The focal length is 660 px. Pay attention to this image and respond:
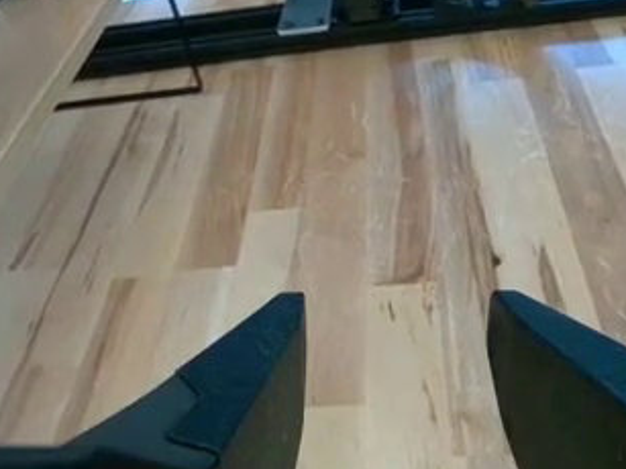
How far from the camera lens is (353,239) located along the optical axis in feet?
1.477

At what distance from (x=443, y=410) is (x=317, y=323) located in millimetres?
95

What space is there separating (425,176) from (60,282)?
0.893 feet

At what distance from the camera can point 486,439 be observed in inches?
13.08

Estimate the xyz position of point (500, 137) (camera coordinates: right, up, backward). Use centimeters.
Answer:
(14.4, 7.4, -50.1)

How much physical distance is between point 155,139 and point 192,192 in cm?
9.4

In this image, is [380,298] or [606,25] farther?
[606,25]

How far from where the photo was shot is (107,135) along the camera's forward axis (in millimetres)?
601

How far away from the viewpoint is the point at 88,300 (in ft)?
1.488

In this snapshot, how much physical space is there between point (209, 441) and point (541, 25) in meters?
0.630

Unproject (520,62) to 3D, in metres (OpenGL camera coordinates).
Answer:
(0.182, 0.151, -0.569)

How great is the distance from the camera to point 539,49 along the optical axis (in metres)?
0.581

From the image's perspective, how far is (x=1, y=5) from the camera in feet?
1.531

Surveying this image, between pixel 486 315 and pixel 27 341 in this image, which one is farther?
pixel 27 341

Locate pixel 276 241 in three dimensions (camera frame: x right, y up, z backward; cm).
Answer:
(-2.5, -0.5, -46.2)

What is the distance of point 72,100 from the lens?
2.156 feet

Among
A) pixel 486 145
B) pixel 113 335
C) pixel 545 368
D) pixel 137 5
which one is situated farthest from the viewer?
pixel 137 5

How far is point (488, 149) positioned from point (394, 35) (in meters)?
0.196

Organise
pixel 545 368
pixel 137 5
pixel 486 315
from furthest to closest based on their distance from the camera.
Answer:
pixel 137 5
pixel 486 315
pixel 545 368

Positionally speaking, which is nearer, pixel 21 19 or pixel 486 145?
pixel 21 19

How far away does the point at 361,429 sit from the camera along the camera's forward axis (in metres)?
0.348

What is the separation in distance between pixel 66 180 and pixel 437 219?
315 mm

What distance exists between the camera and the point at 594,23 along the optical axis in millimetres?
597
